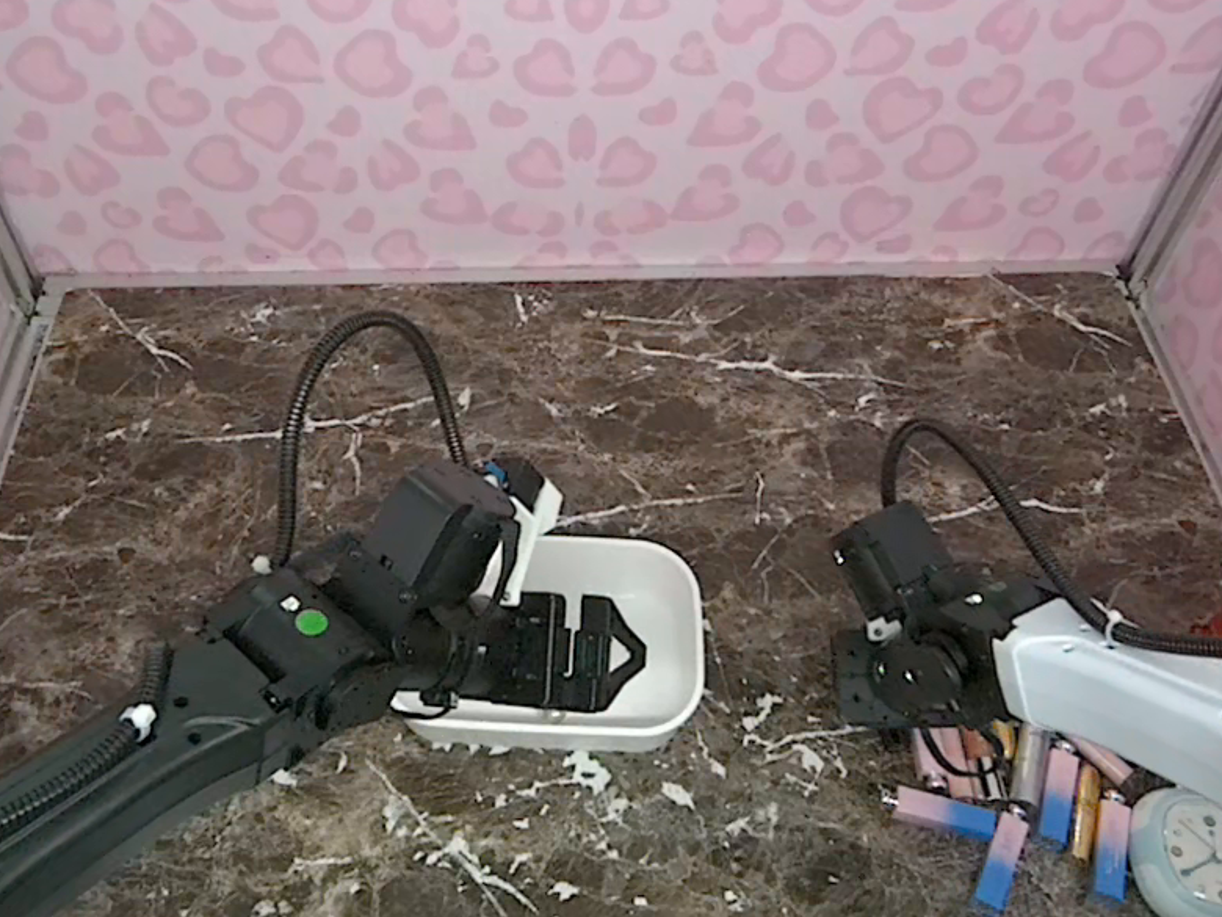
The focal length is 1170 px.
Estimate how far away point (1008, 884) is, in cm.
83.5
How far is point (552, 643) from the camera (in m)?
0.675
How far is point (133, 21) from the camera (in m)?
1.048
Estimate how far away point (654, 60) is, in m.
1.088
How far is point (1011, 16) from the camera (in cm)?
105.0
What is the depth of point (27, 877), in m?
0.448
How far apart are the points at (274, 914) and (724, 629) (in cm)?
41.3
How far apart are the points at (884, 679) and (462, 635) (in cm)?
31.5
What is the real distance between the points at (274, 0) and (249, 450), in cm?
41.0
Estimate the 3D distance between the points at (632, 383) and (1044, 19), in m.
0.497
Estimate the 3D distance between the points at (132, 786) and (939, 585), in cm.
48.8
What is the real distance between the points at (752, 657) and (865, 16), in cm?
57.3
